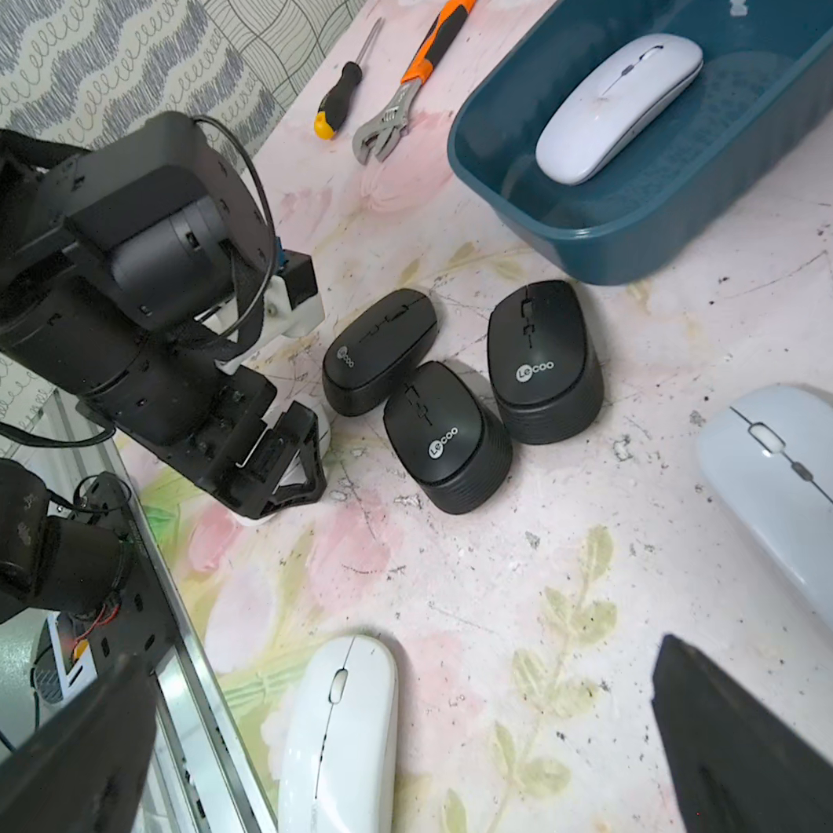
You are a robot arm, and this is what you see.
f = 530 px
1. If you scanned the image starting at its left edge, which would you reach last, the neighbour black mouse near 383,343 or the white Lecoo mouse near 644,75?
the white Lecoo mouse
2. If the items were listed from top to bottom as they appear in the image, would the neighbour black mouse near 383,343 come after the white Lecoo mouse near 644,75?
yes
3. Suppose someone pokes the white Lecoo mouse near 644,75 so it slides left in the picture; does it go away from the centre or toward the centre of the frame?
toward the centre
